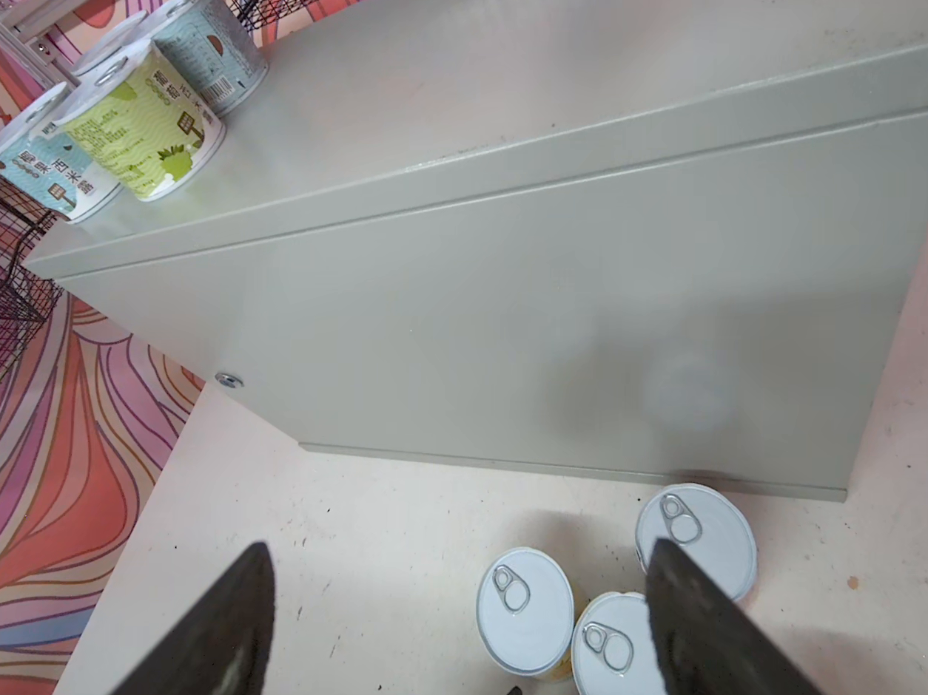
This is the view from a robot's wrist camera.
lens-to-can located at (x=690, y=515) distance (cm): 34.6
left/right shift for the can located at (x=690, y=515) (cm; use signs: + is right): +16.9
